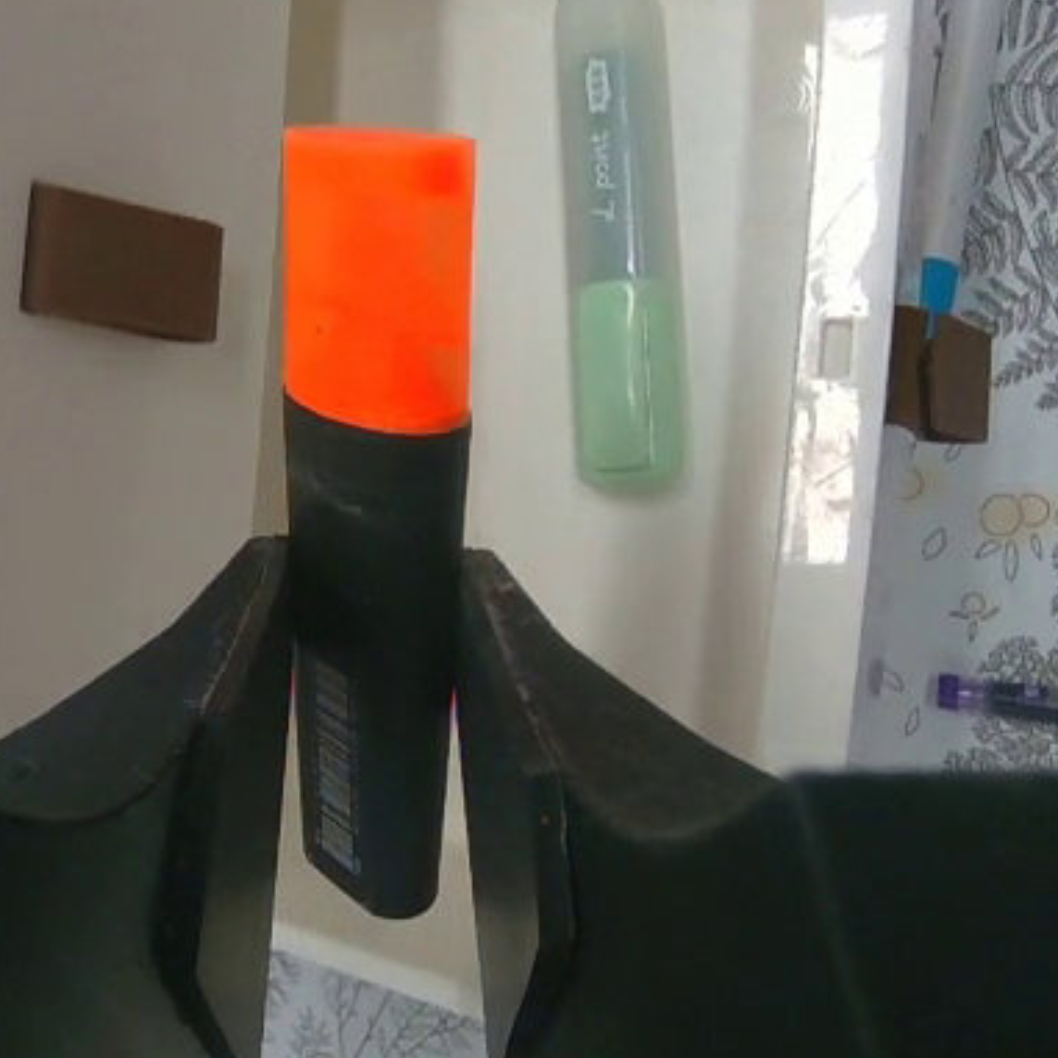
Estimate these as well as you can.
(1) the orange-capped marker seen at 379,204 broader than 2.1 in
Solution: No
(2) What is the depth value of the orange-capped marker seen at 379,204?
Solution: Estimated at 11.7 cm.
